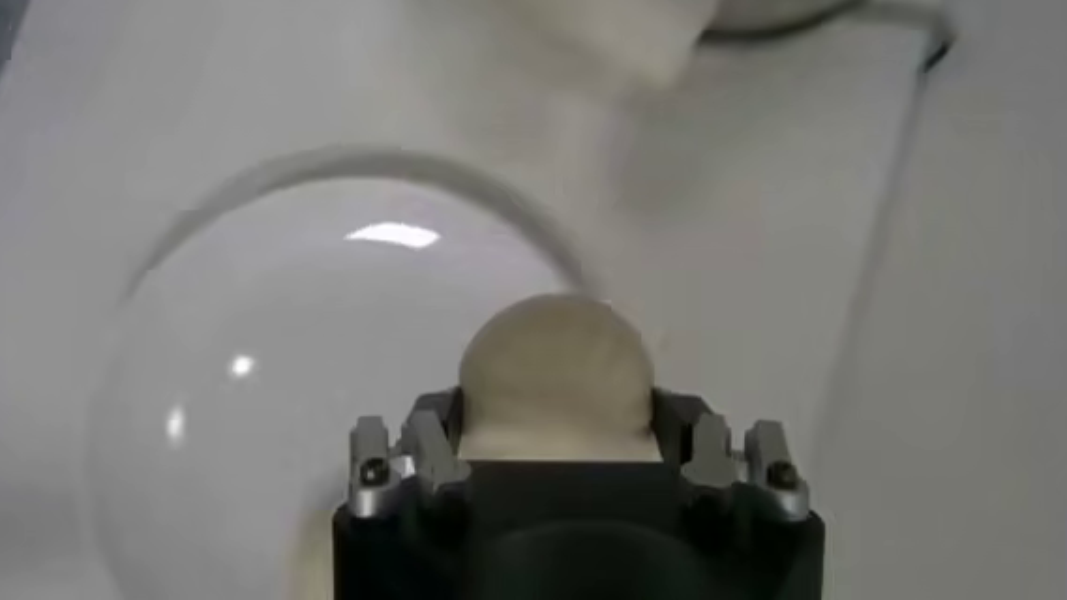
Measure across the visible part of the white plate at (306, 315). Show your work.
Actual size ≈ 30.3 cm
Opposite edges: (105, 555), (442, 192)
Size in pixels = √((442 - 105)² + (555 - 192)²) = 495 px
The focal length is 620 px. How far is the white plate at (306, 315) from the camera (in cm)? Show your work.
Distance = focal length · actual size / size in pixels = 620 · 30.3 / 495 = 38.0 cm
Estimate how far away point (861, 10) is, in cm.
48.6
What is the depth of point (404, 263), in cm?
39.9
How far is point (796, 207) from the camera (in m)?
0.479
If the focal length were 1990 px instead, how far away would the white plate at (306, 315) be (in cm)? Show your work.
Distance = focal length · actual size / size in pixels = 1990 · 30.3 / 495 = 121.8 cm
